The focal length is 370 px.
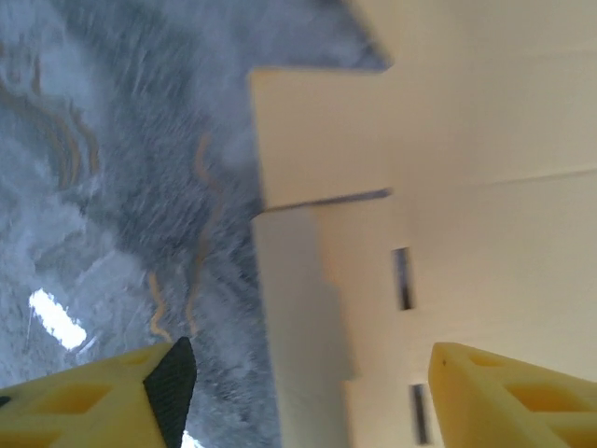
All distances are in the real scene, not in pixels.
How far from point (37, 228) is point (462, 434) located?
12.4cm

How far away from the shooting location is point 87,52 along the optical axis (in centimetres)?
10.4

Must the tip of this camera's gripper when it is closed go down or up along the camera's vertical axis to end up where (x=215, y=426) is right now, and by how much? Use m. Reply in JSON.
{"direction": "down", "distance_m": 0.033}

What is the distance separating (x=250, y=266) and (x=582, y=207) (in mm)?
118

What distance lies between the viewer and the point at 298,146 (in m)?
0.115

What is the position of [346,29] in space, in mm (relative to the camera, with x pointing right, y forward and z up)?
(13, 111, 60)

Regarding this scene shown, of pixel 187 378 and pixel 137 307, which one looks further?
pixel 137 307

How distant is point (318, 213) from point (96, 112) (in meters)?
0.072

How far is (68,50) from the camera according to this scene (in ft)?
0.339

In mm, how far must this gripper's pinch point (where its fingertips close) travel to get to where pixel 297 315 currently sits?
23

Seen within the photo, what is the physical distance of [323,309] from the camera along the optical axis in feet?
0.373

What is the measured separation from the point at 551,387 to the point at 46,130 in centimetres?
14.0

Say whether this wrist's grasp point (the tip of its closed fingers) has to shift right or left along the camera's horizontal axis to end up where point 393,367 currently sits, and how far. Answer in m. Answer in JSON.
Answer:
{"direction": "right", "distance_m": 0.029}

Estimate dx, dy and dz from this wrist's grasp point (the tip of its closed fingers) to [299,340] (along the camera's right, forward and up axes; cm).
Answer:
(-0.2, 2.3, -0.1)

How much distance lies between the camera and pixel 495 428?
6.1 centimetres

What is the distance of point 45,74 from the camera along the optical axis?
0.103 metres

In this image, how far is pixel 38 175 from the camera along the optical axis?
0.107 metres

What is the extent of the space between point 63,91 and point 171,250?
55mm

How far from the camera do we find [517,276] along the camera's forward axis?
0.129 meters

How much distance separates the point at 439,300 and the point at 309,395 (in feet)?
0.179

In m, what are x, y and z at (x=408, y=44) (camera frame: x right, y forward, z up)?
(0.033, 0.114, 0.057)

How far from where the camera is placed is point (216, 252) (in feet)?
0.380

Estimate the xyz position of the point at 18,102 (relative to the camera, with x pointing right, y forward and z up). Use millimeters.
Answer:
(-82, 104, 35)

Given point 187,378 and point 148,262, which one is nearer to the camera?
point 187,378
